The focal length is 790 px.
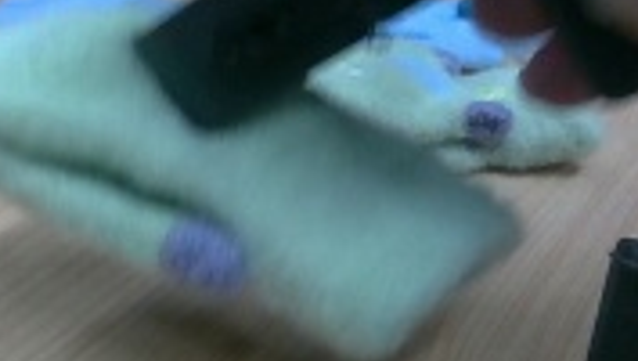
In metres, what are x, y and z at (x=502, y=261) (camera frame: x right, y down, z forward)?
(0.049, 0.023, 0.234)

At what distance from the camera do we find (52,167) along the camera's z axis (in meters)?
0.150

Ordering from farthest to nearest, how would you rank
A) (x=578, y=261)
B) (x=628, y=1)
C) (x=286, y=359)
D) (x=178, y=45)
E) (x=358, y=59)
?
(x=358, y=59) > (x=578, y=261) > (x=286, y=359) > (x=178, y=45) > (x=628, y=1)

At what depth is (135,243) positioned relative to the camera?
0.146 m

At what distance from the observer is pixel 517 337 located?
207 millimetres

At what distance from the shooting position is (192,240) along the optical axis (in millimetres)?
145

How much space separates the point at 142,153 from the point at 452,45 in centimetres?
22.9

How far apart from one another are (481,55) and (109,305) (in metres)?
0.205

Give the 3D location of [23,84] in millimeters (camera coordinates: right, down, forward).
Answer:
(-58, -19, 147)

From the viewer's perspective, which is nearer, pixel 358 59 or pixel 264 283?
pixel 264 283

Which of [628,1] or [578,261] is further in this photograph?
[578,261]

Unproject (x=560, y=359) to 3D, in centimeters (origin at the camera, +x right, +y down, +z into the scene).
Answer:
(5.6, 4.3, 20.2)

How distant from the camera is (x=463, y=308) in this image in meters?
0.214

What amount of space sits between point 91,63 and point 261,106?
35 mm

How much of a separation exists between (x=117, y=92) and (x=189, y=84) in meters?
0.016

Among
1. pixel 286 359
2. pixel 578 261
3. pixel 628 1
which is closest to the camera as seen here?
pixel 628 1

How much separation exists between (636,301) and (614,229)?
0.180 meters

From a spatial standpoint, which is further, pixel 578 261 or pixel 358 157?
pixel 578 261

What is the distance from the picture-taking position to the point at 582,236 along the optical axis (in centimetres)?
25.1

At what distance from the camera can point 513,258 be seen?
0.237m

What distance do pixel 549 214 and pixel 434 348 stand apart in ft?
0.256

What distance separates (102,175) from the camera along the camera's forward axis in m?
0.149

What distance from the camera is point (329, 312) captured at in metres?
0.146
